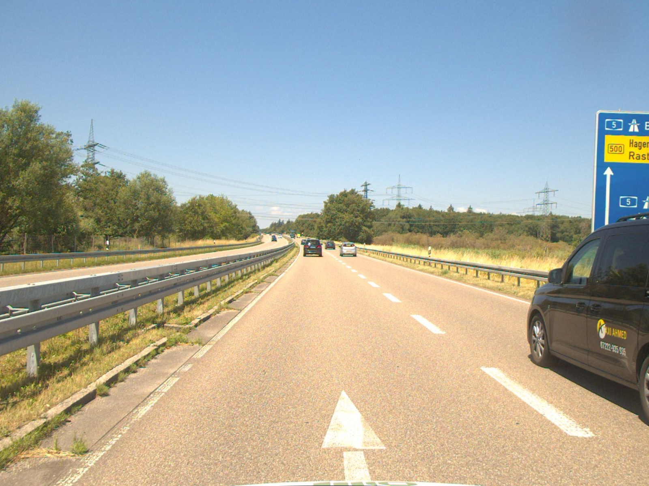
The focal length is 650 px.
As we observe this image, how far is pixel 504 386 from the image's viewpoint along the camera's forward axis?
6980mm

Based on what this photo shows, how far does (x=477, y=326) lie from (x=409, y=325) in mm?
1241

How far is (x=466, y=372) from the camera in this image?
7.66m

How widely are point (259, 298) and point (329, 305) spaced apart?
2.42 meters

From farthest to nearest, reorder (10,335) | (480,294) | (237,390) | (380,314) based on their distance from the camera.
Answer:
(480,294) → (380,314) → (237,390) → (10,335)

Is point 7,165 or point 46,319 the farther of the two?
point 7,165

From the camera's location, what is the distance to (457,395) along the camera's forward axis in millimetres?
6512

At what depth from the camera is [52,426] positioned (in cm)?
519

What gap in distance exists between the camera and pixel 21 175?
1881 inches

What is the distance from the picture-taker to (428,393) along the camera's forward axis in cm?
654

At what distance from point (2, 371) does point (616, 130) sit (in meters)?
16.8

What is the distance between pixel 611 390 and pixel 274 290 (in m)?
13.5

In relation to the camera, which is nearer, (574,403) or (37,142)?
(574,403)

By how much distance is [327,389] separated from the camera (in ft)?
21.9

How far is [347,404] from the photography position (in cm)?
615

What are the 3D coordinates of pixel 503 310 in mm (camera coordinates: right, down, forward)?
(4100, 1460, 14948)

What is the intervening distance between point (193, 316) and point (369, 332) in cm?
320

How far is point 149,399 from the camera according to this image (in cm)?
621

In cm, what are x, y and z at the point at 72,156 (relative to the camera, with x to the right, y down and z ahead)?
(-2126, -693, 5545)

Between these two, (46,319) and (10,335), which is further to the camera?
(46,319)

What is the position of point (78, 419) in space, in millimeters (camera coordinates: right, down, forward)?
(-2080, 1428, 5581)

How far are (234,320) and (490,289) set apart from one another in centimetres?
1105

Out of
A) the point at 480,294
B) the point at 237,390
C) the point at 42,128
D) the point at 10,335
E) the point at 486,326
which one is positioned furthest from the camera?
the point at 42,128
